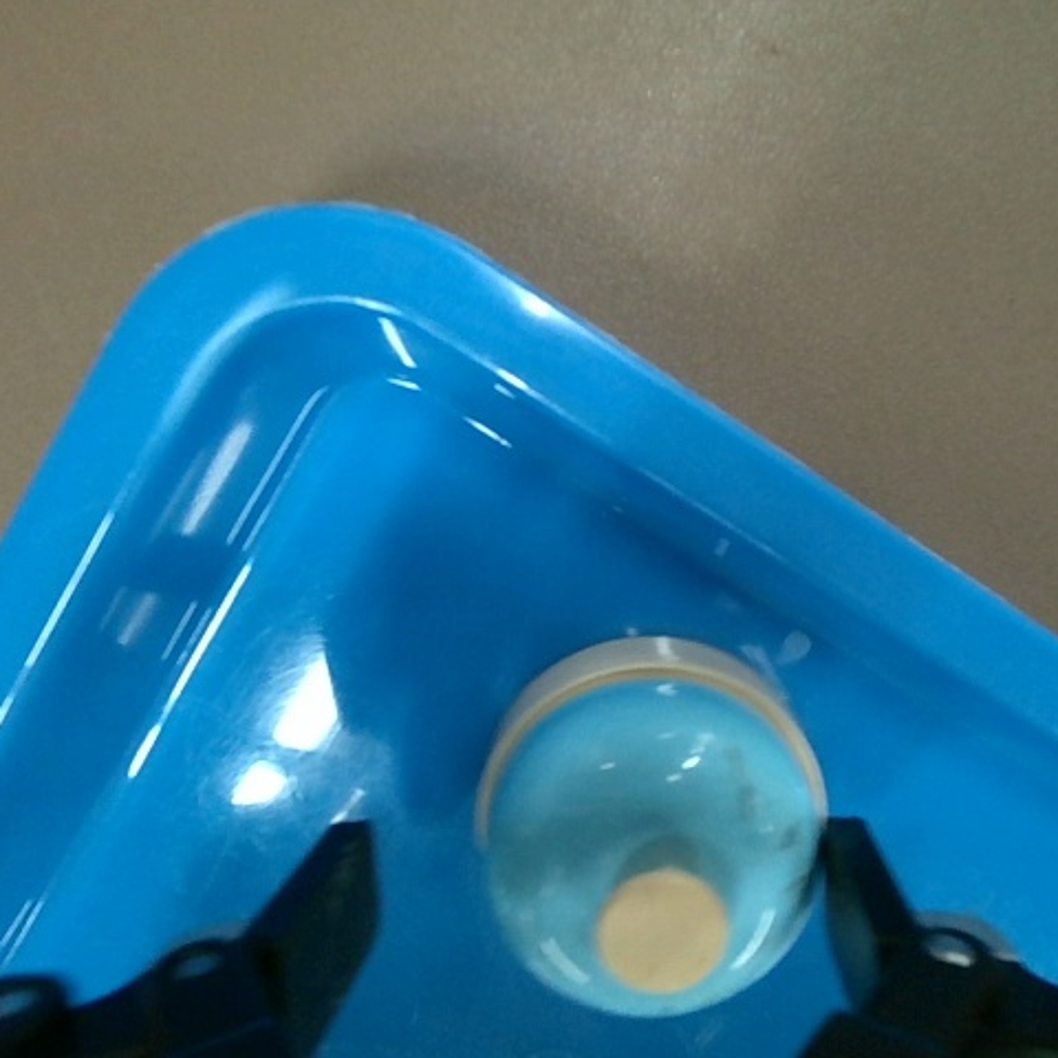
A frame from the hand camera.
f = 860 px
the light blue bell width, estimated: 6 cm
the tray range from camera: 14 cm
